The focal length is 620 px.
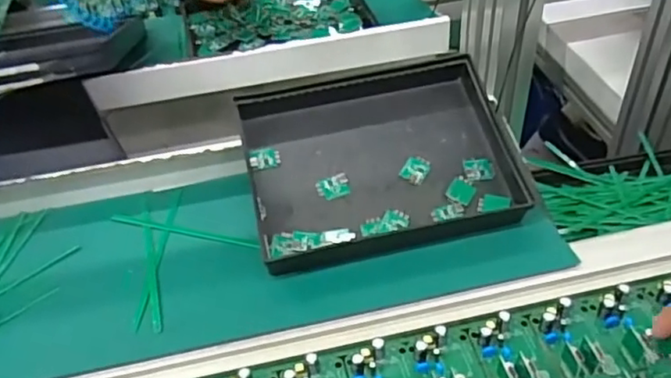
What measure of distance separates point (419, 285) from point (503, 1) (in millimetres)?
274

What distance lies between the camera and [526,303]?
0.48 metres

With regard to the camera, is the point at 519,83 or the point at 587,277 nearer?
the point at 587,277

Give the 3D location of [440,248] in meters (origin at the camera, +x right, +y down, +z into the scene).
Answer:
(0.087, 0.050, 0.517)

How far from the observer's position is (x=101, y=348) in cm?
46.4

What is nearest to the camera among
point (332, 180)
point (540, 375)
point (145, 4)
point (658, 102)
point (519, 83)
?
point (540, 375)

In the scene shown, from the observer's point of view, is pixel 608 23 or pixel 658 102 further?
pixel 608 23

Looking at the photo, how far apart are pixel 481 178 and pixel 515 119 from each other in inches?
5.28

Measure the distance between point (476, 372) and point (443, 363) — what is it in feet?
0.08

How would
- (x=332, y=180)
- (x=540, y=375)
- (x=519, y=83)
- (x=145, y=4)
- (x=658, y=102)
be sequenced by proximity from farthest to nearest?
(x=145, y=4)
(x=658, y=102)
(x=519, y=83)
(x=332, y=180)
(x=540, y=375)

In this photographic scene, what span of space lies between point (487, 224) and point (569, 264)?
2.80 inches

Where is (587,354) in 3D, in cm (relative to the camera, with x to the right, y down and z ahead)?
(17.6, 11.6, 43.4)

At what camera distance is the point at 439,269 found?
0.51m

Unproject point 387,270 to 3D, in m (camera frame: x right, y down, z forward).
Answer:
(0.043, 0.067, 0.508)

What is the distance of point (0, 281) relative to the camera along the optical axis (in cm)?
52.3

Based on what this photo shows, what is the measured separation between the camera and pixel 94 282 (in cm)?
51.1

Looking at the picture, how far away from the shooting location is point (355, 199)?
1.757 ft

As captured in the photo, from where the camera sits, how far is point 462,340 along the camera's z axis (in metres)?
0.46

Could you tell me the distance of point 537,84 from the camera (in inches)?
43.42

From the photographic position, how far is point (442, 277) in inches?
19.89

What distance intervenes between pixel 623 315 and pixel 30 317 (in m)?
0.46

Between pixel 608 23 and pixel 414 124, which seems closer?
pixel 414 124

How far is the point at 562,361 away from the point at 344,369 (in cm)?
15.7
